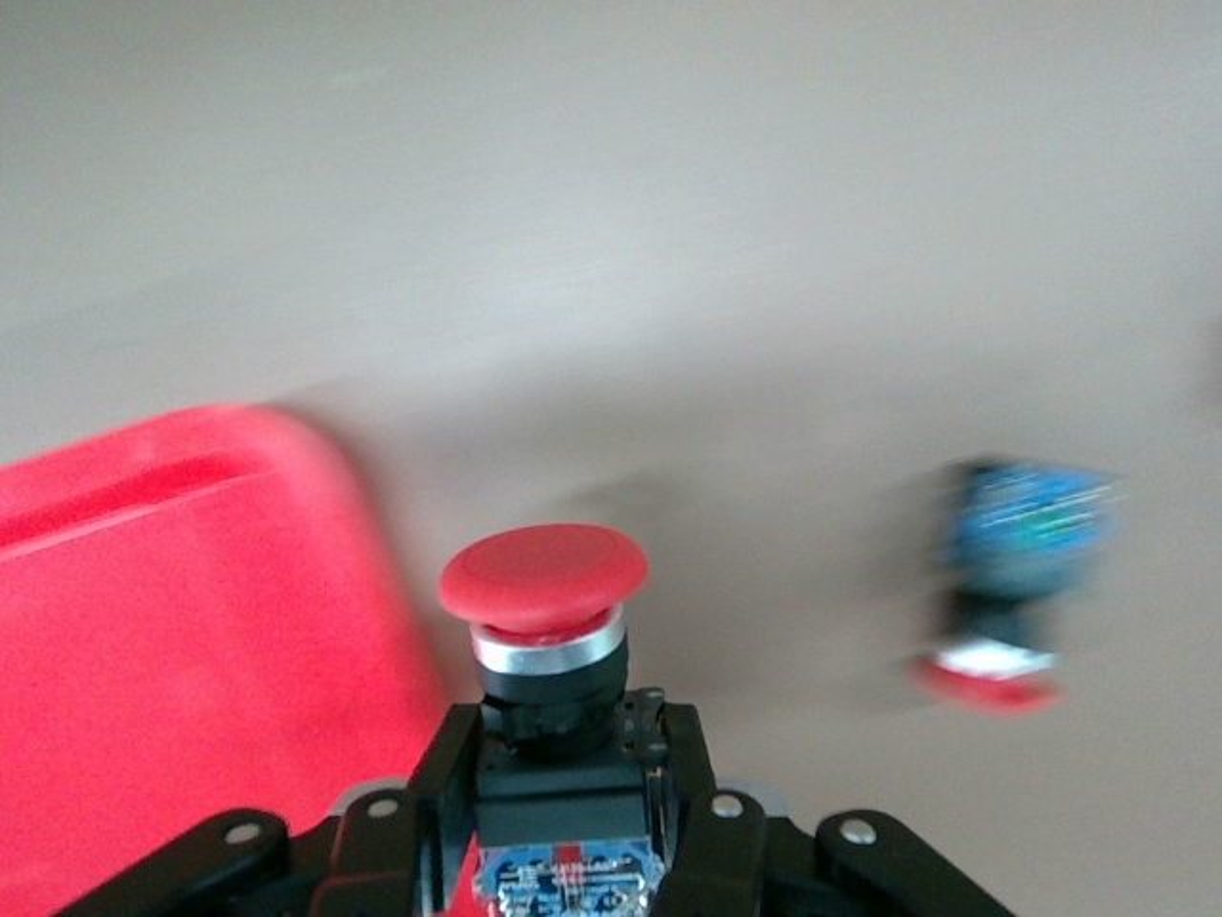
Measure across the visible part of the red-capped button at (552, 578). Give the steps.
Real size ≈ 3.8 cm
Edge pixels: (442, 578), (644, 578)
Size in the image = 644 - 442 = 202 px
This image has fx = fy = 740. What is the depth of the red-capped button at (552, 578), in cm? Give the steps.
Depth = focal length · real size / size in the image = 740 · 3.8 / 202 = 13.9 cm
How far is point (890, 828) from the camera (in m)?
0.109
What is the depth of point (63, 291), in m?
0.231
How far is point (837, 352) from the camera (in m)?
0.242
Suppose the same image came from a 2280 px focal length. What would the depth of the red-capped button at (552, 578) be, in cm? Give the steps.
Depth = focal length · real size / size in the image = 2280 · 3.8 / 202 = 42.9 cm
